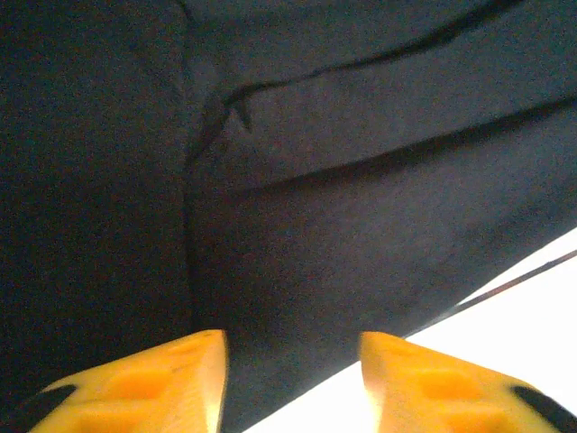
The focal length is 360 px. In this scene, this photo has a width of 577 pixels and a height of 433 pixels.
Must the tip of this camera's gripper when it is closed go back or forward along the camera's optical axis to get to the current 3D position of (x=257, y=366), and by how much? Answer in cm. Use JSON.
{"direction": "forward", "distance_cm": 3.6}

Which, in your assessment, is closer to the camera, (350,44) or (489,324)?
(350,44)

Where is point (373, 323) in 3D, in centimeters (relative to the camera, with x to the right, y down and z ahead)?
(3.5, 4.3, 14.5)

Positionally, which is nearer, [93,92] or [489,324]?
[93,92]

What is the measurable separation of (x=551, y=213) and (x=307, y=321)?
13.5 cm

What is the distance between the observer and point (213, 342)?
8.3 centimetres

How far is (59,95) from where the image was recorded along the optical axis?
11.1 centimetres

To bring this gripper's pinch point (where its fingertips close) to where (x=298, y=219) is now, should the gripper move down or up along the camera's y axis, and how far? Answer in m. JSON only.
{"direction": "up", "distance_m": 0.034}

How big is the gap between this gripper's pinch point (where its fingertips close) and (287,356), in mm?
43

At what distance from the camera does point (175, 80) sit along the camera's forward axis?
0.117 m

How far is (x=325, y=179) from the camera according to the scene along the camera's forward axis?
13.9 cm

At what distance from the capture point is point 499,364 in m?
0.169

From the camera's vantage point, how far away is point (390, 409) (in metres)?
0.067

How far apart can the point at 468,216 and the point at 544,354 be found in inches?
3.43

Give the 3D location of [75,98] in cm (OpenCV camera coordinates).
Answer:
(-6.7, -3.8, 11.2)

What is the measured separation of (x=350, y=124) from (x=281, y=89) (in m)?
0.030

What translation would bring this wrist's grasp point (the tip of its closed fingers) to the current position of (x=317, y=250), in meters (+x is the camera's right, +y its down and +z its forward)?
(0.010, -0.022, 0.043)

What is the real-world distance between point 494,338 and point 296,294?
0.104m

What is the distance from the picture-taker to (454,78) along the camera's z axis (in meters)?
0.157

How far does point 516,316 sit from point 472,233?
0.051 meters

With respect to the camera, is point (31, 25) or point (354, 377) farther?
point (354, 377)

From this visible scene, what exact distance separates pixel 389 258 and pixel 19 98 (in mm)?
140

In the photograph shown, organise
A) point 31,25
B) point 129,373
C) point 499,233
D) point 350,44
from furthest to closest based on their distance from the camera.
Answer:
point 499,233 → point 350,44 → point 31,25 → point 129,373

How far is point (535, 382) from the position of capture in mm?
177

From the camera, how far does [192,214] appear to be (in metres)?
0.124

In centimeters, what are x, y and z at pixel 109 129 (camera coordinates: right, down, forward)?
(-5.7, -2.9, 11.4)

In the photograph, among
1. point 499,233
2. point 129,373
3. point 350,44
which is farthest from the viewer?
point 499,233
